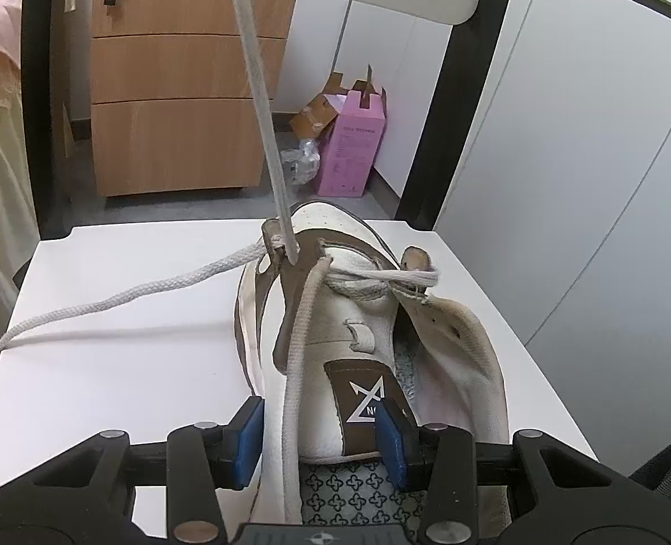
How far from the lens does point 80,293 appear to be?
0.24 m

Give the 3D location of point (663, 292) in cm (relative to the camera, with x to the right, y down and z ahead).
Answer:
(47.2, 1.8, 48.4)

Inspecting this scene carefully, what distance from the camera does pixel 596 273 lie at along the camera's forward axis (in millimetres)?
595

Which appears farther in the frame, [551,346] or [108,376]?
[551,346]

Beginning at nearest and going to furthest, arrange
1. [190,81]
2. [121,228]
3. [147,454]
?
[147,454], [121,228], [190,81]

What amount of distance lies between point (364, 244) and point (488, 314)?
154 millimetres

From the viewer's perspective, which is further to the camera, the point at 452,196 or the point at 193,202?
the point at 193,202

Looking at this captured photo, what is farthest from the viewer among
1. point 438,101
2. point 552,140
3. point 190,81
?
point 190,81

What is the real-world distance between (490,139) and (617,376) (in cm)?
49.7

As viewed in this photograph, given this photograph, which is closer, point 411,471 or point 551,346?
point 411,471

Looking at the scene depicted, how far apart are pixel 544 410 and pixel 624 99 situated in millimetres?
527

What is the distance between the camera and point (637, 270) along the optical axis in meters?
0.52

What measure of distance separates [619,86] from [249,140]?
77.3 cm

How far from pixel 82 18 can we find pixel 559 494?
4.257 ft

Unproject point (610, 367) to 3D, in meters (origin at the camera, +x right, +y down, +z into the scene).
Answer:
(0.442, 0.141, 0.572)

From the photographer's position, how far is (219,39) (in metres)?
0.76

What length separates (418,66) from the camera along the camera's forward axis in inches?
37.24

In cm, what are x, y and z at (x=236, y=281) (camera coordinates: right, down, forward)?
(-6.6, 0.5, 28.1)

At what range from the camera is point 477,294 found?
0.33 metres

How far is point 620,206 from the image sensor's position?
54.3 cm

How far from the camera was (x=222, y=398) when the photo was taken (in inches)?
8.35

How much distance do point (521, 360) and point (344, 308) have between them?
0.18 meters

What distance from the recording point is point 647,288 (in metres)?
0.51
